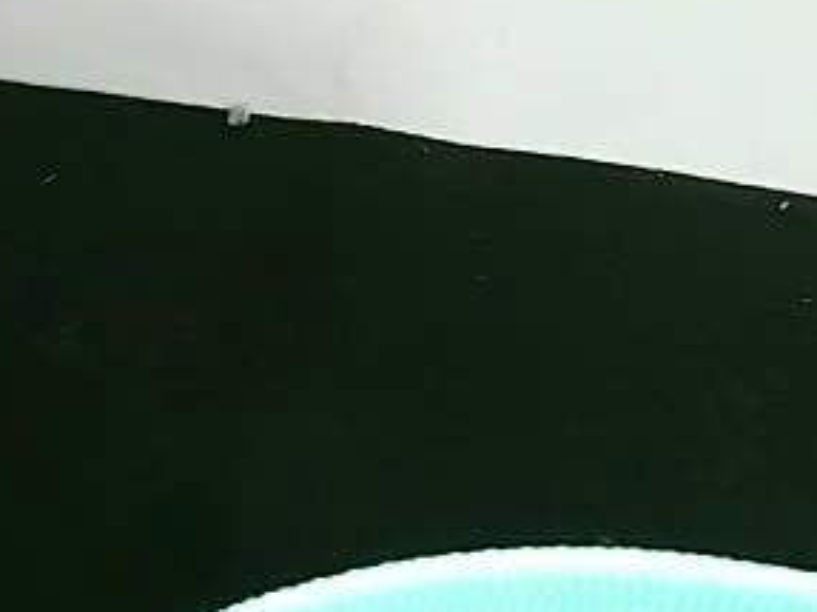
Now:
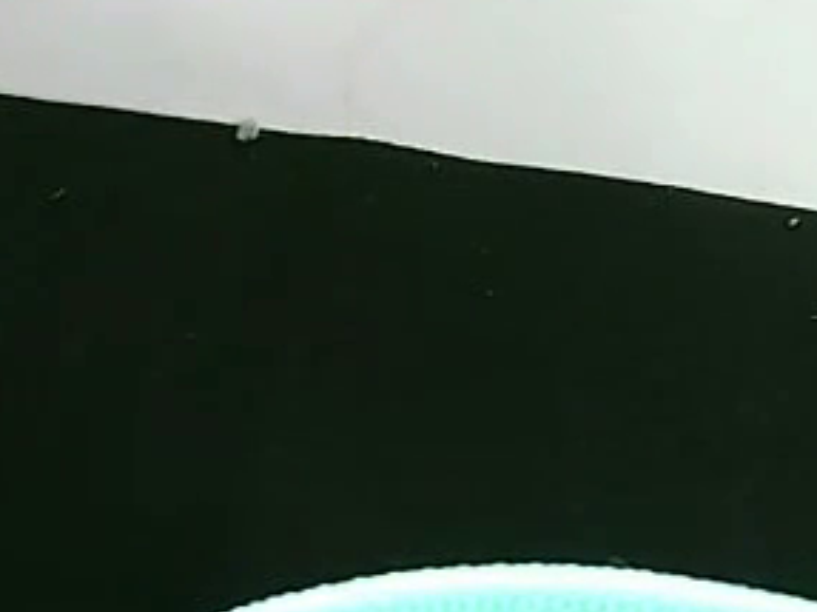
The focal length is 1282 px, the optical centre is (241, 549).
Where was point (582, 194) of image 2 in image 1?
[571, 179]
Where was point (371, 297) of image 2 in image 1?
[362, 282]
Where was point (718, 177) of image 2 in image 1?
[707, 162]
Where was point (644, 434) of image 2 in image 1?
[634, 417]
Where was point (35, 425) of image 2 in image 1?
[28, 411]
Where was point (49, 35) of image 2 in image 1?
[39, 20]
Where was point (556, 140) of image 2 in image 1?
[546, 125]
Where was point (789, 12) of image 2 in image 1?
out of view
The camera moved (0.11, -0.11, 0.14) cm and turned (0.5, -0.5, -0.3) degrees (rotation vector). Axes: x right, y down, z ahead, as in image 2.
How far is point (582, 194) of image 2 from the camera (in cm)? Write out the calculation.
Match in image 1: (571, 179)
Lens distortion: small
Without the rotation = (571, 179) rotated by (-0.5, 0.5, 0.3) degrees = (584, 192)
Parallax in x = 584 - 582 = 2 px, too small to triangulate
Depth by eye ~ 35.8 cm
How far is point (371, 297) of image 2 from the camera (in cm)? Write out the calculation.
Match in image 1: (362, 282)
Lens distortion: small
Without the rotation = (362, 282) rotated by (-0.5, 0.5, 0.3) degrees = (374, 294)
Parallax in x = 374 - 371 = 3 px, too small to triangulate
Depth by eye ~ 34.9 cm
